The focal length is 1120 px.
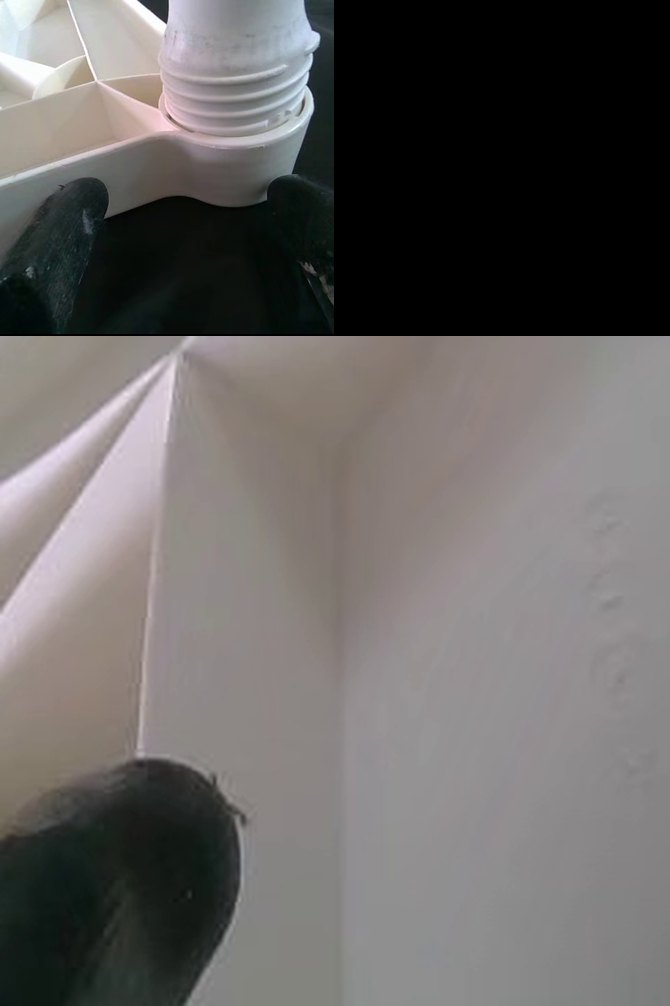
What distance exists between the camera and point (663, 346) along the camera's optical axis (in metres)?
0.166

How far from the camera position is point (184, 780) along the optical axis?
0.097 m

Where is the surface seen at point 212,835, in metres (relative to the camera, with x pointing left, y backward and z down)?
(0.011, -0.097, 0.014)

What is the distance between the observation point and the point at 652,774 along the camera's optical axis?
0.476 feet

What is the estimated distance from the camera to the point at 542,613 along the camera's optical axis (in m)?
0.172

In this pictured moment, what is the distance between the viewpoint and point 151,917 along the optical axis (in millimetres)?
82

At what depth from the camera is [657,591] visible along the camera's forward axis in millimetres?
154

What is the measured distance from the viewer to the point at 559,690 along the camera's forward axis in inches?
6.50

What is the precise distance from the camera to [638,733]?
0.149m

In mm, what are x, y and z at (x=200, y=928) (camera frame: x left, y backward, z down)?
(12, -96, 22)

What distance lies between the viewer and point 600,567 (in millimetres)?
165

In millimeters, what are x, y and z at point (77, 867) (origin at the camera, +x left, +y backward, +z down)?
(17, -74, 13)
